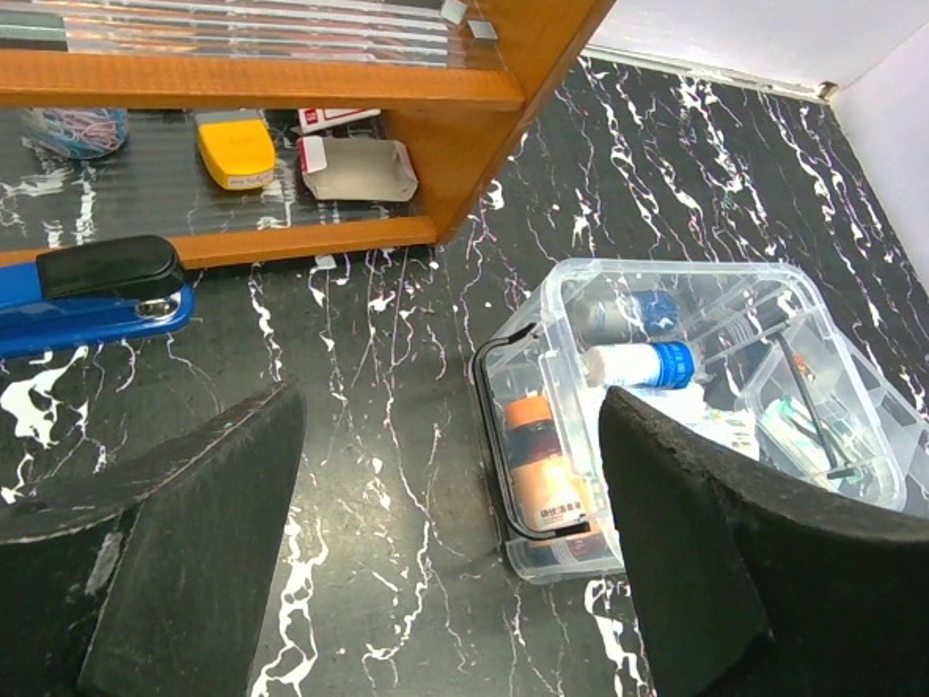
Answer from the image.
In the camera image, the medicine kit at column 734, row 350 is present on which side of the blue stapler: left or right?

right

Is a right pan the correct fix for the medicine kit being off-centre?

yes

Would it be a mistake to say the blue stapler is farther from the camera than the medicine kit?

yes

If you faced the camera, which of your ears, left or right, would be farther from the blue stapler?

left

Is `depth(the blue stapler) - depth(the medicine kit)` negative or positive?

negative

